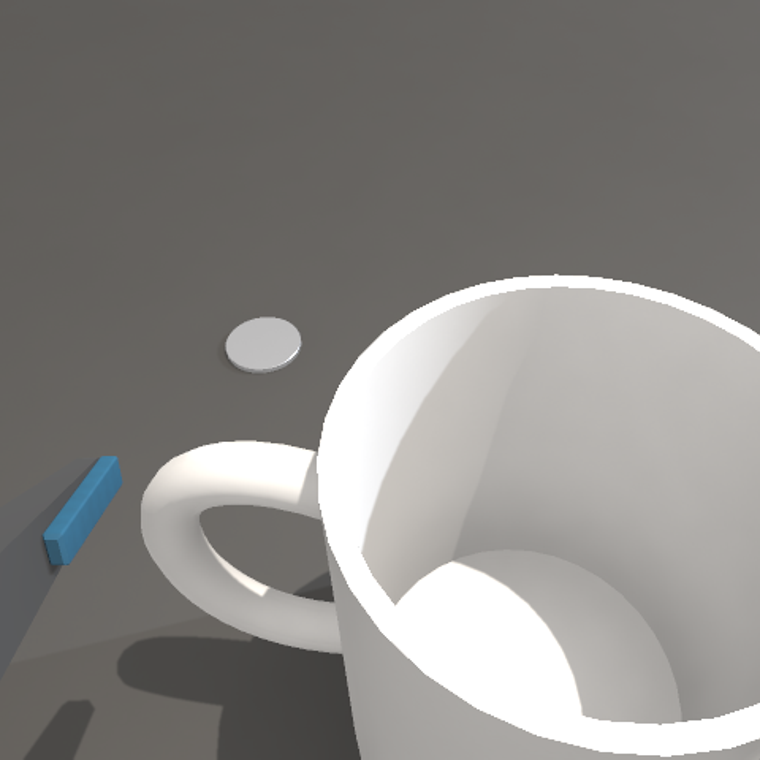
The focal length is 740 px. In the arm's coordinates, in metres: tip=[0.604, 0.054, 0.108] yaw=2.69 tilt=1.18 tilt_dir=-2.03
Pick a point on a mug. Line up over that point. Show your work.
Mug: at (564, 531)
Going straight down, the gripper lands at: (459, 677)
Offset right in the picture ≈ 0.025 m
Offset up in the picture ≈ 0.030 m
Picture right, in the arm's axes = (cos(yaw), sin(yaw)) = (cos(2.69), sin(2.69)) = (-0.900, 0.436)
Picture up, in the arm's axes = (-sin(yaw), cos(yaw)) = (-0.436, -0.900)
Move = offset right · picture right + offset up · picture up = 0.025 · (-0.900, 0.436) + 0.030 · (-0.436, -0.900) = (-0.036, -0.016) m
Goal = tip + move = (0.604, 0.054) + (-0.036, -0.016) = (0.568, 0.038) m
Length of the move = √((-0.036)² + (-0.016)²) = 0.039 m
Lined up already (within 0.02 m)? 0.039 ≥ 0.02, so no
